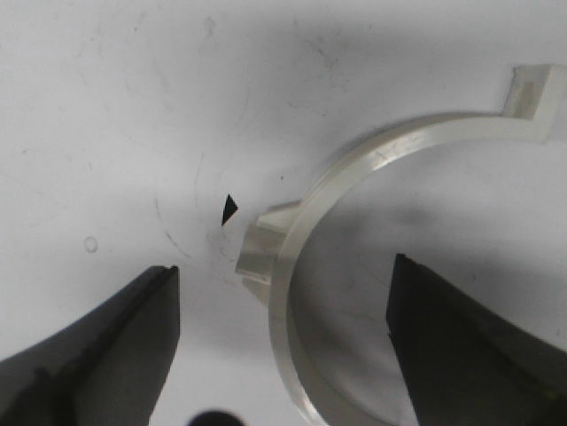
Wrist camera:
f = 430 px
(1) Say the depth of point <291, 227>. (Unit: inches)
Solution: About 5.2 in.
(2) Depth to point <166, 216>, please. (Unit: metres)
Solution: The camera is 0.151 m from point <166, 216>.
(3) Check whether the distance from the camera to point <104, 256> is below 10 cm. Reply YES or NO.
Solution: NO
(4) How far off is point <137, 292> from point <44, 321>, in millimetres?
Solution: Around 88 mm.
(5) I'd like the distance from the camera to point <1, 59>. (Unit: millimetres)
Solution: Approximately 145 mm.
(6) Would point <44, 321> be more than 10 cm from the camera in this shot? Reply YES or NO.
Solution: YES
